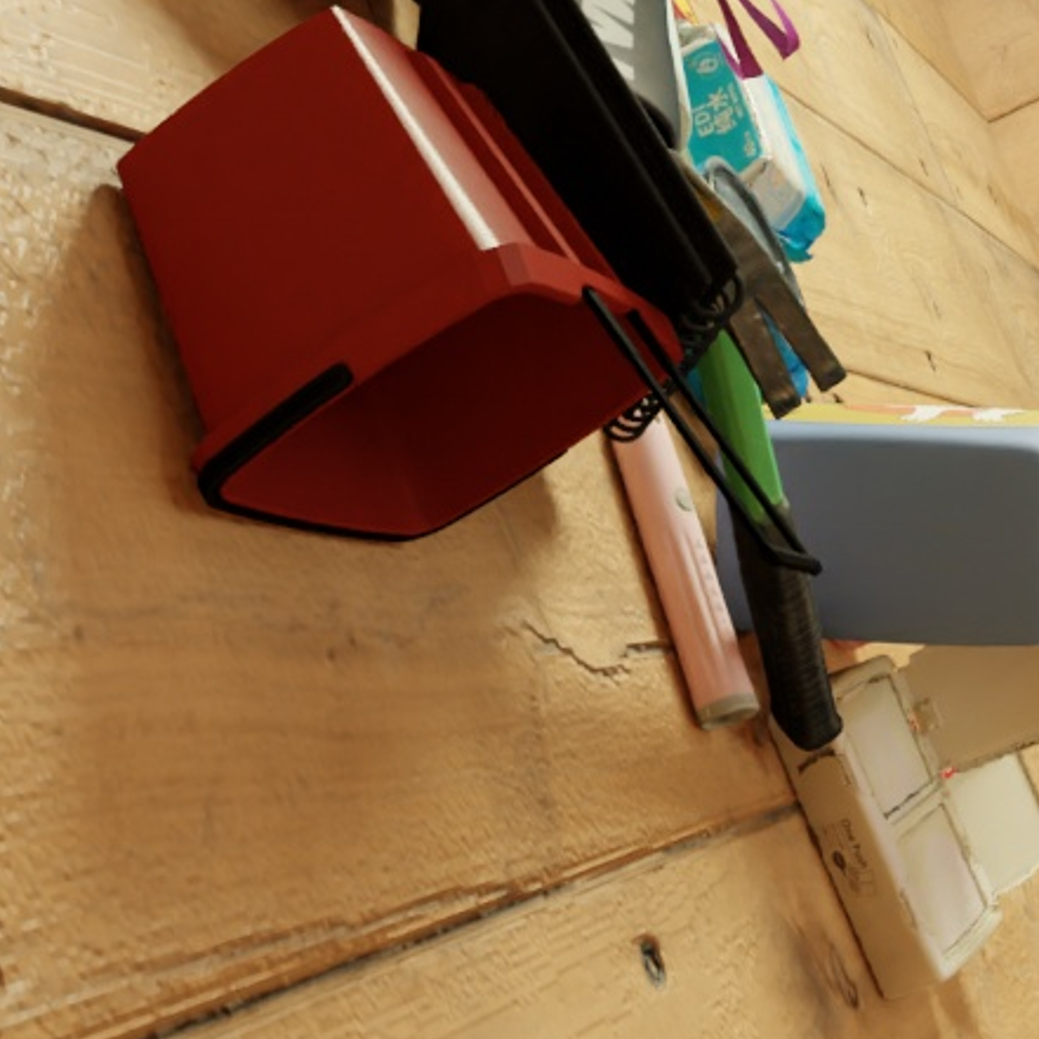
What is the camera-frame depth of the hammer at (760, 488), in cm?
84.8
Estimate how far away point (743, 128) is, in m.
1.253
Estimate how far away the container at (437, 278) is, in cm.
63.9
